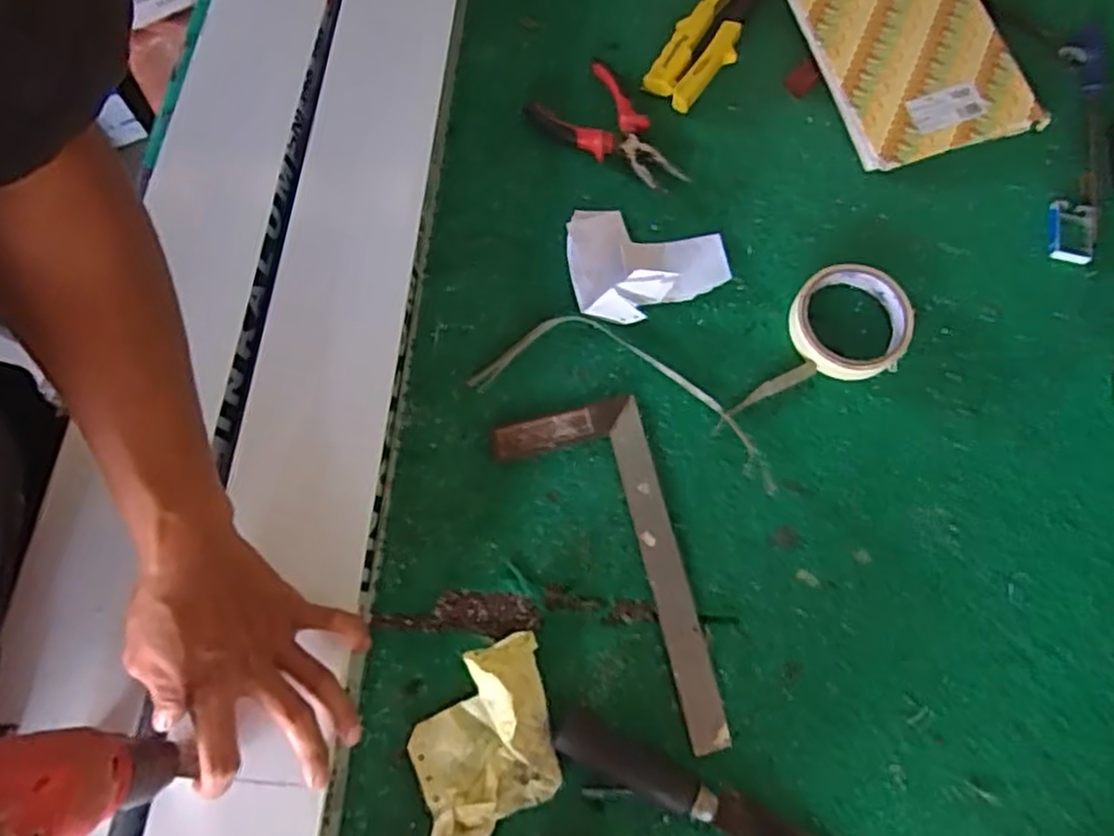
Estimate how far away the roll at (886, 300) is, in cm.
58.1
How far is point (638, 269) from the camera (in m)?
0.562
